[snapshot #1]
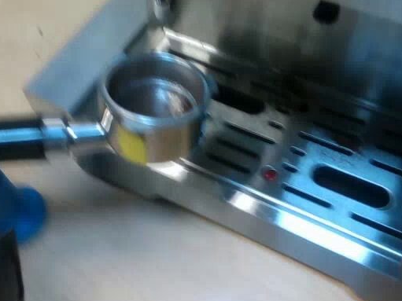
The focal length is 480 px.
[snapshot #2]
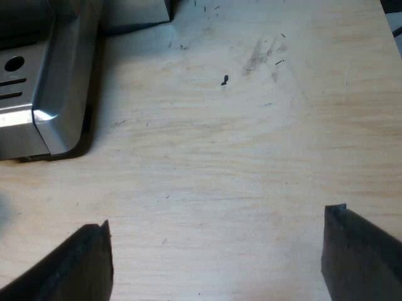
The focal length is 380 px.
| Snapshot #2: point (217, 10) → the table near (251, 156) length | 19.7 centimetres. |
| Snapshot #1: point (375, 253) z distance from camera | 31.5 centimetres. |
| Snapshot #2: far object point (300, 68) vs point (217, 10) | Point (217, 10). |
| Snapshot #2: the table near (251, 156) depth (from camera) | 32.6 centimetres. |
